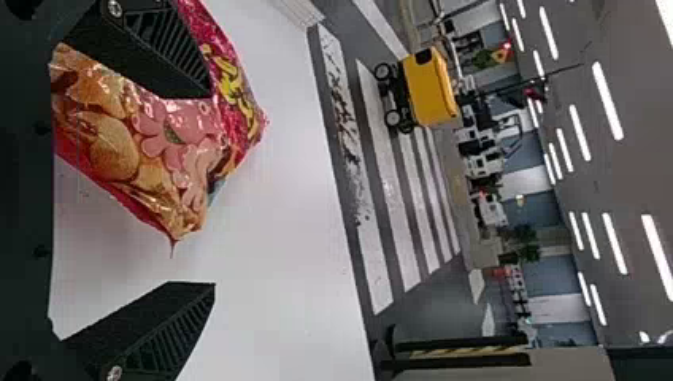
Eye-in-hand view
Q: Can you see whether the spot at pixel (292, 134) or the spot at pixel (613, 88) is farther from the camera?
A: spot at pixel (613, 88)
Q: Identify the one closer to the camera: the spot at pixel (343, 72) or the spot at pixel (567, 243).
A: spot at pixel (343, 72)
Q: What is the distance between the camera and the spot at pixel (403, 300) (metres)? A rough figure will do.
A: 2.9
Q: The spot at pixel (653, 107) and the spot at pixel (630, 162): how much farther off is the second one (metres)? A rough figure will do.
A: 1.1
Q: Checking: how far is the spot at pixel (613, 88) from the spot at pixel (292, 134) (metres)? A rough figure will do.
A: 6.0
Q: Find the distance between the spot at pixel (403, 300) and the spot at pixel (630, 162). Answer in metres. A rough figure will do.
A: 4.4
